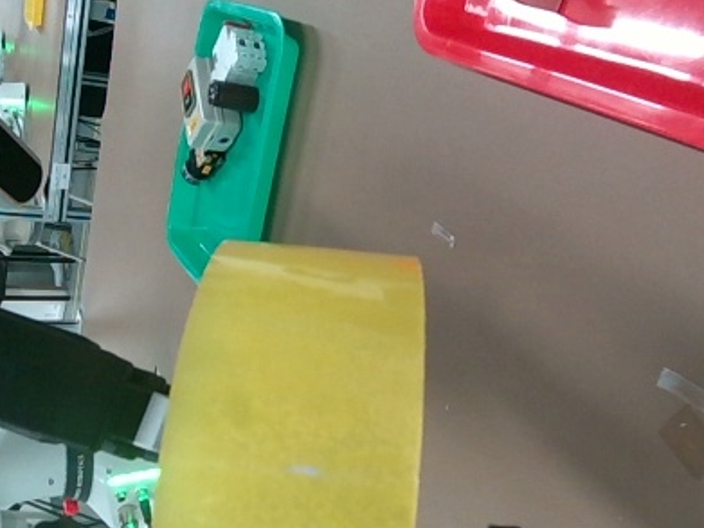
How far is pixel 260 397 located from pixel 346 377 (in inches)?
0.76

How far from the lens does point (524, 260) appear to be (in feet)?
1.462

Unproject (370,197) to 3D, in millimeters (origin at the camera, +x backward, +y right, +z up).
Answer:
(-600, 15, 57)

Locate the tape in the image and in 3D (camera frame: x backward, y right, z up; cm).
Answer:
(294, 449), at (-14.7, -1.2, -3.9)

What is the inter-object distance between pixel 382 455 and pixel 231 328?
4.5 centimetres

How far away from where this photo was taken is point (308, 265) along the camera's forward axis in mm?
178

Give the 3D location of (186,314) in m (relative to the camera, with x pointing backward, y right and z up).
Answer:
(-0.992, -0.238, -0.073)

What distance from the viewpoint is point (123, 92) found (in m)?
1.362

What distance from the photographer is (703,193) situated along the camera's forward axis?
13.68 inches

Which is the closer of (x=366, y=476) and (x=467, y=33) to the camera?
(x=366, y=476)

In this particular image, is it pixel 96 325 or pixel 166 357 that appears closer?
pixel 166 357

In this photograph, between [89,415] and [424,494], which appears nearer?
[89,415]

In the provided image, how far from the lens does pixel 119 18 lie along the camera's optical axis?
55.07 inches

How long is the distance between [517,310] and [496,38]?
0.584 feet

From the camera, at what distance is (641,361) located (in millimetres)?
372

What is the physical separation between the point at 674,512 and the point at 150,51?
43.76 inches

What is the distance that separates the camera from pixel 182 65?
1.046 m

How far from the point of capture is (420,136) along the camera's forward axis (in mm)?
544
